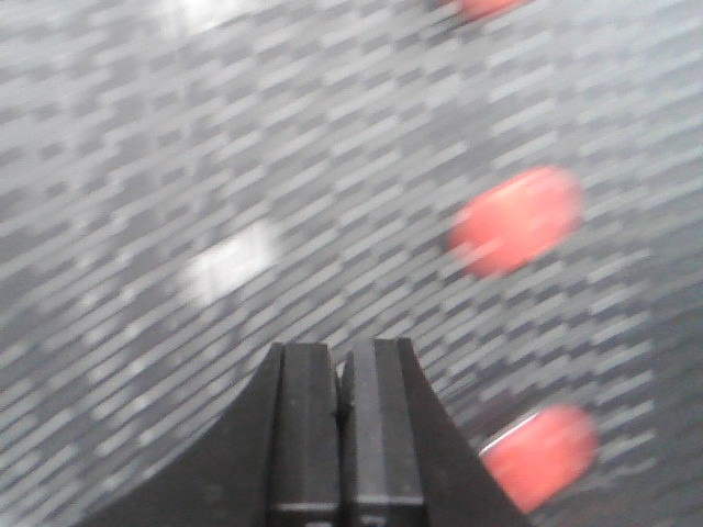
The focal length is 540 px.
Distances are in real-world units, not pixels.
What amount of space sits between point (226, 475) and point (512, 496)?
24.7 centimetres

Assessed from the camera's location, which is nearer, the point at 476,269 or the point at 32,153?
the point at 32,153

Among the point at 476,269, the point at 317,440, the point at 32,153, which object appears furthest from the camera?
the point at 476,269

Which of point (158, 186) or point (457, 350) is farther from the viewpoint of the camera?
point (457, 350)

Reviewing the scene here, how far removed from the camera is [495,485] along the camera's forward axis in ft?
0.23

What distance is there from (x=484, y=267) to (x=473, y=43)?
4.05 inches

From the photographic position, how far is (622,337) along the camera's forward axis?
271 millimetres

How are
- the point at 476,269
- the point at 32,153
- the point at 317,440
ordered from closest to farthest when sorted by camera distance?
the point at 317,440, the point at 32,153, the point at 476,269

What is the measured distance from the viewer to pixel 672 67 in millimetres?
239

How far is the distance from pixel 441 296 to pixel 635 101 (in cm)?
12.3

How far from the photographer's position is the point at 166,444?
0.25m

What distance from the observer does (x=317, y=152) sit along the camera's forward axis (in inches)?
9.66

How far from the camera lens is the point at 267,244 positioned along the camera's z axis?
244 millimetres

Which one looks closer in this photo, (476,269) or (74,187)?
(74,187)

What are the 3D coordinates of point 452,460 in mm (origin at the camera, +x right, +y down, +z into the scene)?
(16, 31, 77)

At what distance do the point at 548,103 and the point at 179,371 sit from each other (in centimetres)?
20.8

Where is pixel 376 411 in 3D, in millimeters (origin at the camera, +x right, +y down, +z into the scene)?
(6, 28, 88)

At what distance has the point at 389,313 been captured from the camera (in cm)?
25.6

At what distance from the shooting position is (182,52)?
23.1 centimetres

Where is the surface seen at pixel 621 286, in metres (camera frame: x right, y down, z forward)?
(0.136, 0.022, 0.264)

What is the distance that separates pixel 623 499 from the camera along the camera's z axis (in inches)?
11.54

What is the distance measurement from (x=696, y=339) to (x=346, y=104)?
21.4 centimetres

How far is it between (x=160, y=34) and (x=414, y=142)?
120 mm
